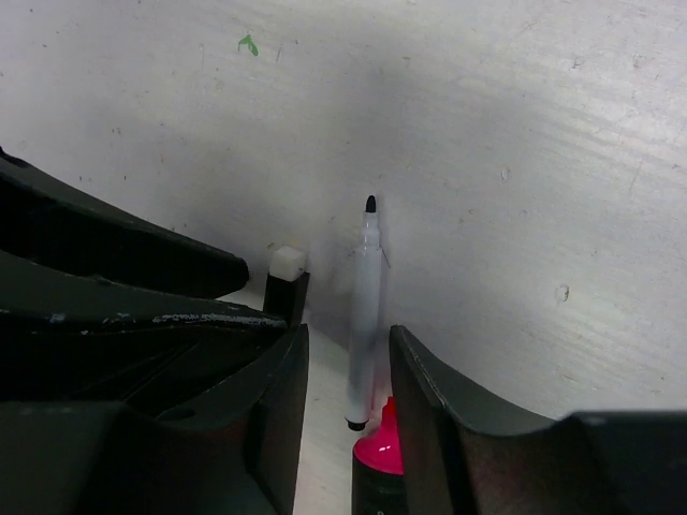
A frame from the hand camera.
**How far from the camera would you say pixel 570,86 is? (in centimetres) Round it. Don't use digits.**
eleven centimetres

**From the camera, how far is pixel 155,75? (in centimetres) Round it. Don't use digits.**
fifteen centimetres

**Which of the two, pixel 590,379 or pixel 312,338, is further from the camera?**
pixel 312,338

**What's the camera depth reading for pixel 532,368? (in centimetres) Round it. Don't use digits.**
fourteen centimetres

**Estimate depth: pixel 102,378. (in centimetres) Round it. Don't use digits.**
ten centimetres

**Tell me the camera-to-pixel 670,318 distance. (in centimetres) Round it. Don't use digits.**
twelve centimetres

